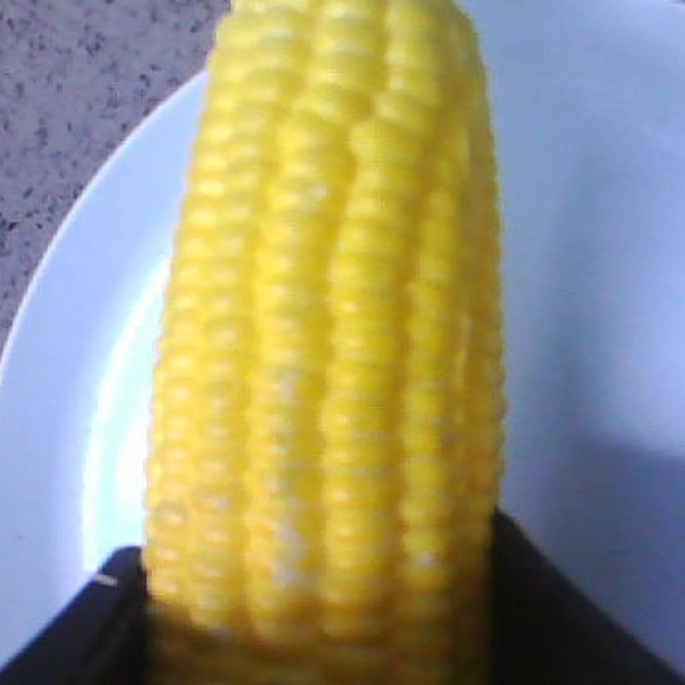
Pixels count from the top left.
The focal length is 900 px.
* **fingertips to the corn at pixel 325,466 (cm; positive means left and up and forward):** 0.1, 3.0, -1.9
